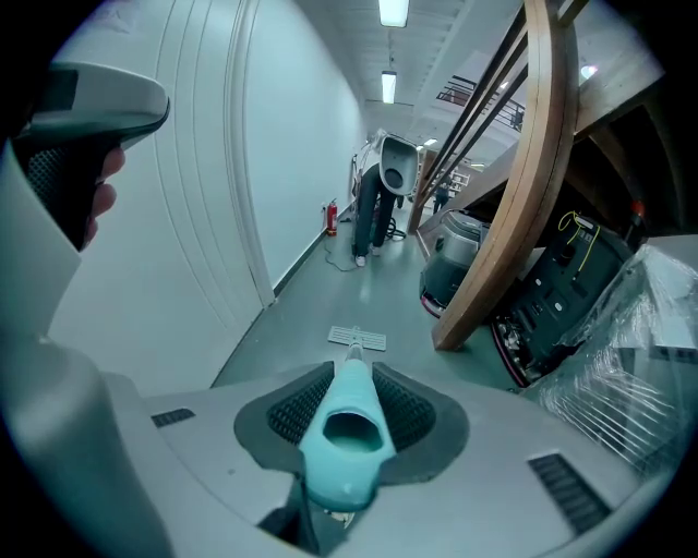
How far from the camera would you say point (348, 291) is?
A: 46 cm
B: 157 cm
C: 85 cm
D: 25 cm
B
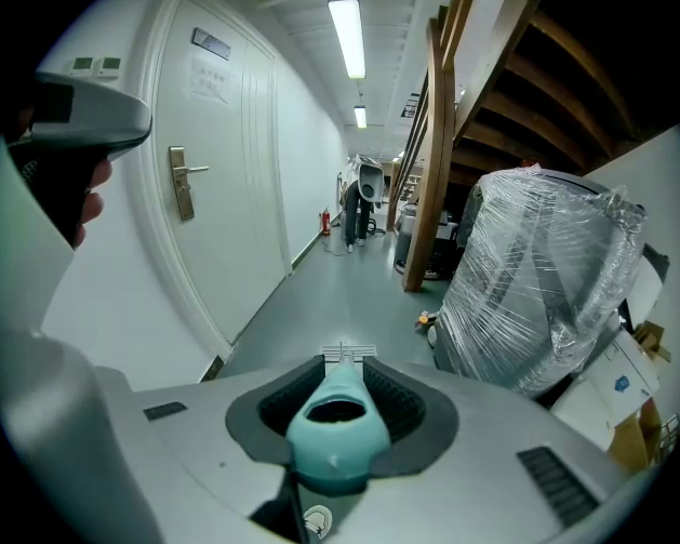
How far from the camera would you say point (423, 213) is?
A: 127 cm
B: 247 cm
A
